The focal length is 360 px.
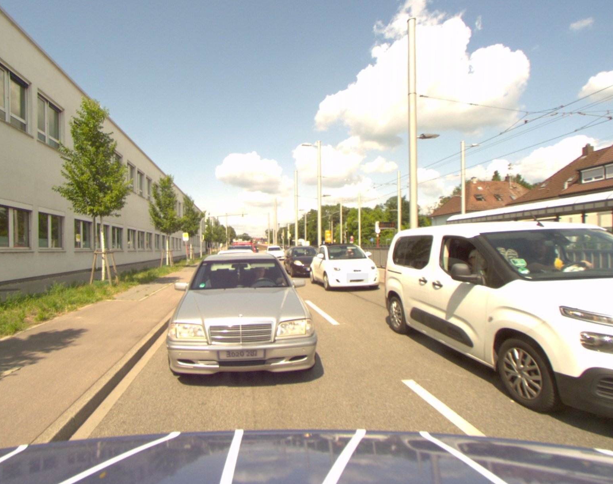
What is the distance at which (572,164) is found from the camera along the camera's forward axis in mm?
44673

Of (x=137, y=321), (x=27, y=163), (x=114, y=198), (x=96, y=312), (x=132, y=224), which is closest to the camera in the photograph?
(x=137, y=321)

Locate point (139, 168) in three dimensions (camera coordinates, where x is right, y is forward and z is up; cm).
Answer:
(-1415, 2833, 623)

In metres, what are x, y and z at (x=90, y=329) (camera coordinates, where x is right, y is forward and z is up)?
(-4.16, 6.20, -1.67)

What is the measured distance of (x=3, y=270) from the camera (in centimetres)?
1093

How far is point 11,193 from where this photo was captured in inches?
452

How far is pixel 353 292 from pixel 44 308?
350 inches

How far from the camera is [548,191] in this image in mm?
43216

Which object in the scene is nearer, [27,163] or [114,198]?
[114,198]

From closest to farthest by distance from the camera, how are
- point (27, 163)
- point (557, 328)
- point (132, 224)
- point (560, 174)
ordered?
1. point (557, 328)
2. point (27, 163)
3. point (132, 224)
4. point (560, 174)

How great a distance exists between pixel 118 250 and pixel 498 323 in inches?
964

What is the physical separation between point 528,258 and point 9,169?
49.7 ft

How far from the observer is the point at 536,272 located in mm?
5161

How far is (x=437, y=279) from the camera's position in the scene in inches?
198

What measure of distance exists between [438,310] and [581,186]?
138 feet

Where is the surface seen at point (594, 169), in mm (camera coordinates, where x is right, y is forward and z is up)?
(25321, 38521, 6521)

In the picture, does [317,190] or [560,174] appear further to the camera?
[560,174]

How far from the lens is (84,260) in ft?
57.4

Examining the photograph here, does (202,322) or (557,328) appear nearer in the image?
(557,328)

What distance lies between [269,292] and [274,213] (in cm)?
6363

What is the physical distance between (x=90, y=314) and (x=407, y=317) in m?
6.66

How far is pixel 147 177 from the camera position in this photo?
1221 inches

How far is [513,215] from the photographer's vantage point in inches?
861
